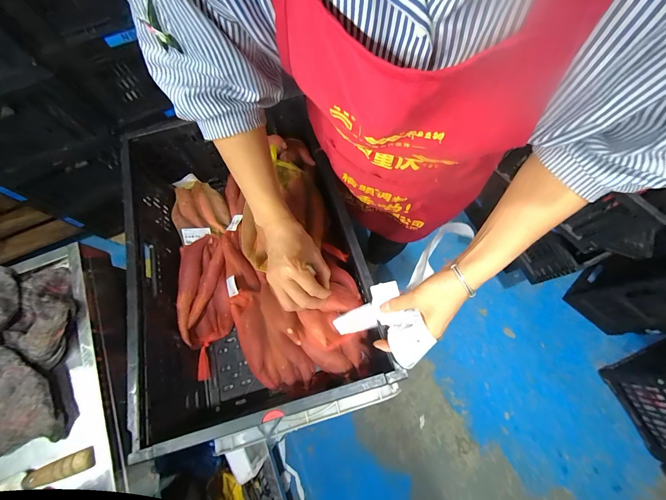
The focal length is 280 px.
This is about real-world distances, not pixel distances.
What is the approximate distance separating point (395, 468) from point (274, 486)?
1.513ft

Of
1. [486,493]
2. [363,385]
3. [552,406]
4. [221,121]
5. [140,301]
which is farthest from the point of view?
[552,406]

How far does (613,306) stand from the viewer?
1096 millimetres

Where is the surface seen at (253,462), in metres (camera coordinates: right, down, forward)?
(-0.237, 0.628, 0.844)

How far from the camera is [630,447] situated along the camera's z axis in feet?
3.511

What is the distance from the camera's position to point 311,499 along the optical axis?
1.040 m

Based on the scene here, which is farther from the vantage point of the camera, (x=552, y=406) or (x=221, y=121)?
(x=552, y=406)

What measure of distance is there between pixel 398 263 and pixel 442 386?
1.729 feet

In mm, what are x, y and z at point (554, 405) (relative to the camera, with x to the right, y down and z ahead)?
(882, 619, 1138)

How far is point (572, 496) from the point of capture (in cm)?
104.7

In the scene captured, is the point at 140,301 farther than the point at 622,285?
No

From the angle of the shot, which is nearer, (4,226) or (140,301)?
(140,301)

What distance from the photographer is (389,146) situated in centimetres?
29.0

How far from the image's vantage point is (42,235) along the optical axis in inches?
49.14

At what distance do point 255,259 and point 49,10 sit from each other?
0.666 meters

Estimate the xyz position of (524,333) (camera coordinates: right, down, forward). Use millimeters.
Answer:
(801, 349, 1193)

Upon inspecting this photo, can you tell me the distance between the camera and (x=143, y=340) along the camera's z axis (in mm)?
449

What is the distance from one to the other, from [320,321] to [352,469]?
97.3cm

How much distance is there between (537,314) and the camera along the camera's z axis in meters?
1.212

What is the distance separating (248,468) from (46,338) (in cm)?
65.4

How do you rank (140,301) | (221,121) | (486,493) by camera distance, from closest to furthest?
(221,121) → (140,301) → (486,493)

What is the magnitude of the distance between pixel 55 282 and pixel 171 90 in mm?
351

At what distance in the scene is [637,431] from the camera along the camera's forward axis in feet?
3.519
